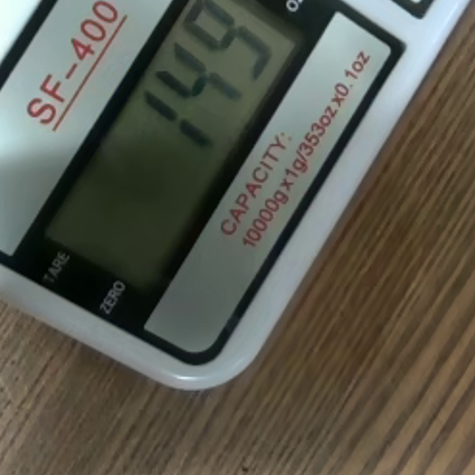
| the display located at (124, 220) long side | 5.1 centimeters. |
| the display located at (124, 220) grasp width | 1.9 centimeters. |
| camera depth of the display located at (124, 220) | 10.4 centimeters. |
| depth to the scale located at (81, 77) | 10.1 centimeters. |
